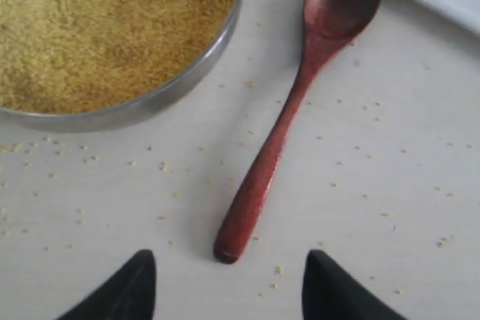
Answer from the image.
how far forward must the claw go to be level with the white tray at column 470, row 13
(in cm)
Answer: Approx. 13.9 cm
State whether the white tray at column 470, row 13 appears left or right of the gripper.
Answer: Right
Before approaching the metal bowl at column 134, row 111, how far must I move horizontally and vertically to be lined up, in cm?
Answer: 3.6 cm to the left; 4.3 cm up
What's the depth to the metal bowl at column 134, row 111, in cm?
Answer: Approx. 14.6 cm
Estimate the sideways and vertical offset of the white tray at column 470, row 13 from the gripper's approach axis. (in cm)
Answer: 13.7 cm to the right; 7.9 cm up
